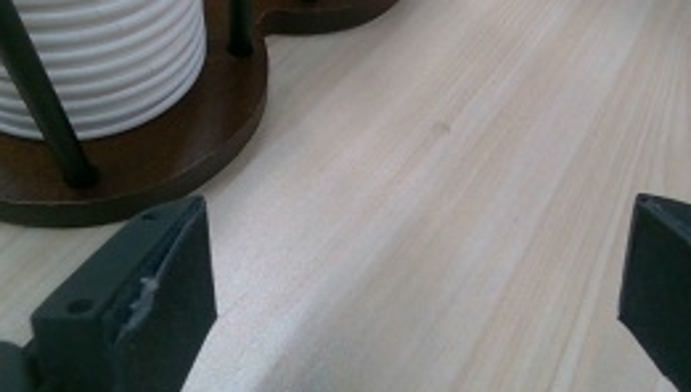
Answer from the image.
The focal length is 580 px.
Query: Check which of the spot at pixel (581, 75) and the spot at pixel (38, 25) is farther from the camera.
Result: the spot at pixel (581, 75)
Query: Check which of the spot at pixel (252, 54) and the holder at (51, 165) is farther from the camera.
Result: the spot at pixel (252, 54)
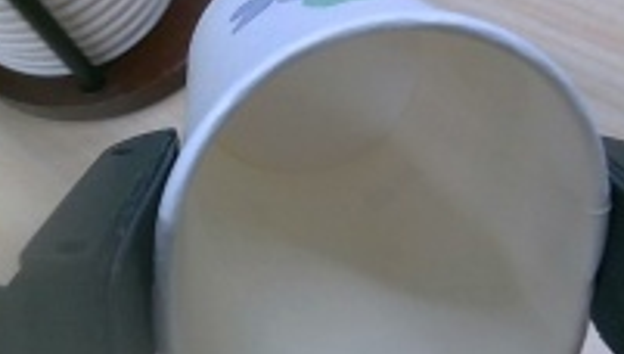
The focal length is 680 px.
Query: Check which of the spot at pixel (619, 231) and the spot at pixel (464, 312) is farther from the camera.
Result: the spot at pixel (464, 312)
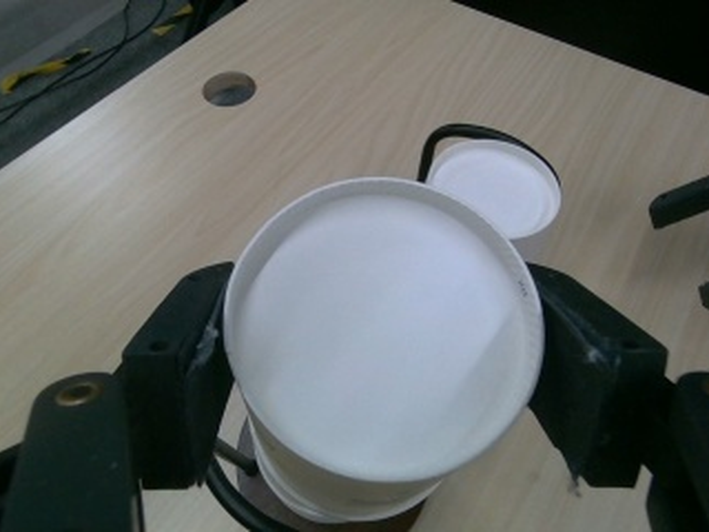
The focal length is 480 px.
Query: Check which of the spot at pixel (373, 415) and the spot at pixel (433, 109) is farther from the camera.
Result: the spot at pixel (433, 109)
